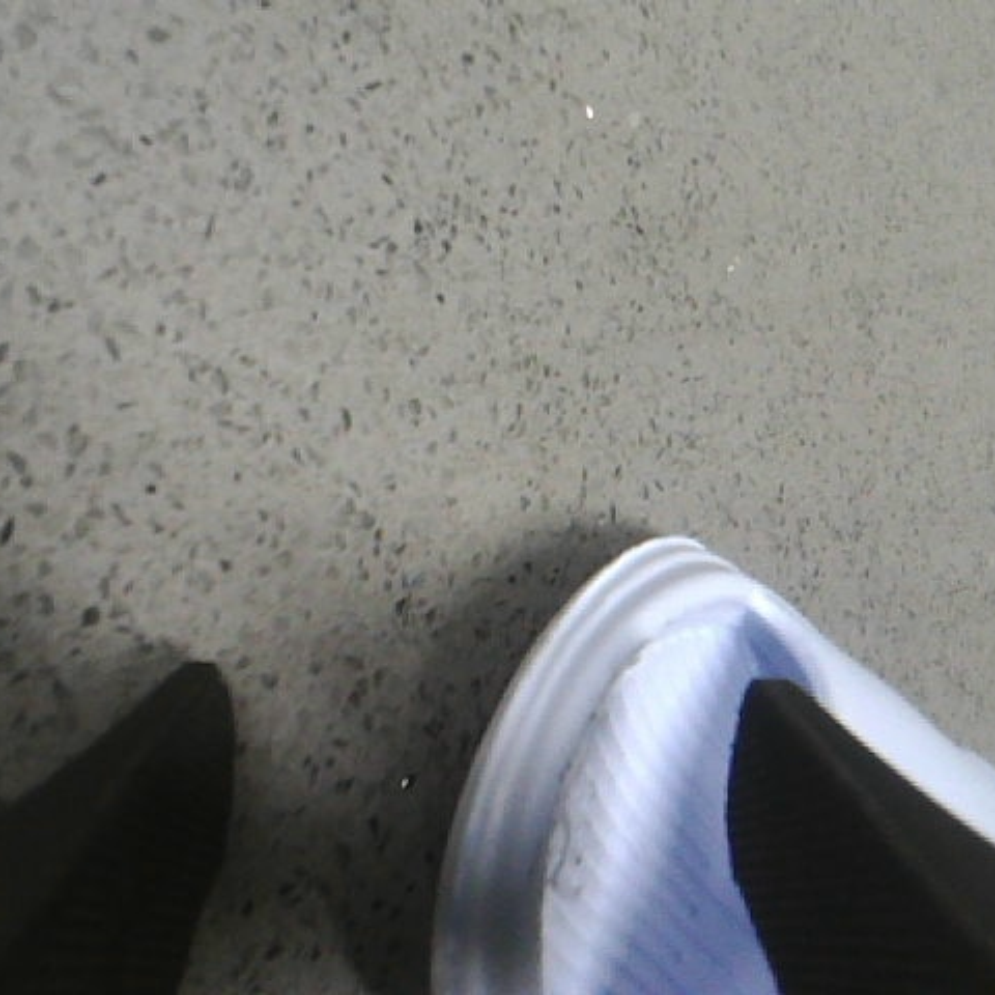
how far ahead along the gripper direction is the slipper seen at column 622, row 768 Roughly 0.027 metres
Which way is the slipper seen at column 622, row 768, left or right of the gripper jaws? Right
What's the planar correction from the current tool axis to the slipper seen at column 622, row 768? Right: 0.021 metres; down: 0.024 metres
